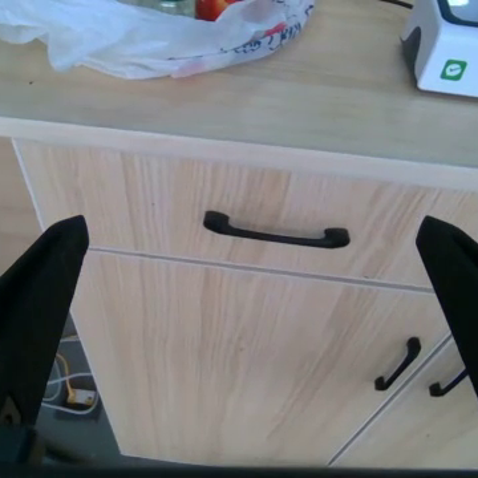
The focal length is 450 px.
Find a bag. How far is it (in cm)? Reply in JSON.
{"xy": [134, 41], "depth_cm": 32.8}
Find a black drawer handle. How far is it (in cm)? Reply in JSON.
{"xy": [414, 347], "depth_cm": 49.0}
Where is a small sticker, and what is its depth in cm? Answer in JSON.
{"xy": [456, 65], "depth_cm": 36.7}
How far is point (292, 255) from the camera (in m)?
0.40
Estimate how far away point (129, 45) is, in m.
0.33
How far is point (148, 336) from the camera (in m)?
0.54
